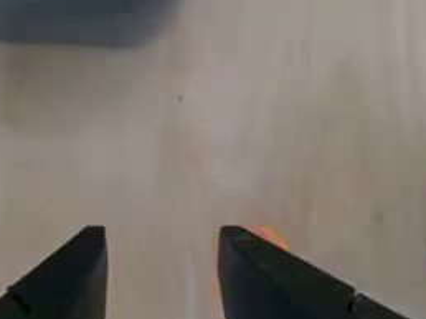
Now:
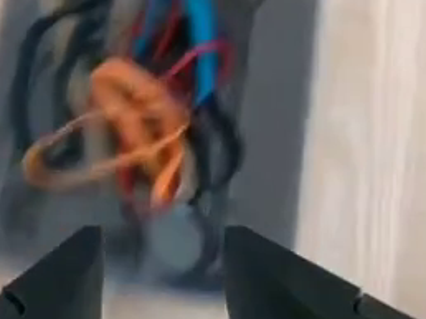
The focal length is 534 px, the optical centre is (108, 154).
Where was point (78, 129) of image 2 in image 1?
out of view
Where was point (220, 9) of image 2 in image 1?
out of view
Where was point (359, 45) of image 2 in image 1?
out of view
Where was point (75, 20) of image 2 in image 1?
out of view
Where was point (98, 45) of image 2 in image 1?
out of view
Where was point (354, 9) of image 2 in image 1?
out of view
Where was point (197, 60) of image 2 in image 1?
out of view
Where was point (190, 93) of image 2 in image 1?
out of view
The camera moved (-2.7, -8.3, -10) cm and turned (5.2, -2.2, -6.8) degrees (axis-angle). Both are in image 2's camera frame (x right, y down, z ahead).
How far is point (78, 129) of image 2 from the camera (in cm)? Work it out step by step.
Match in image 1: out of view, so can't triangulate
Estimated depth ~ 27.2 cm
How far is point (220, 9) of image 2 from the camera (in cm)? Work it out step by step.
Match in image 1: out of view, so can't triangulate
Estimated depth ~ 30.4 cm
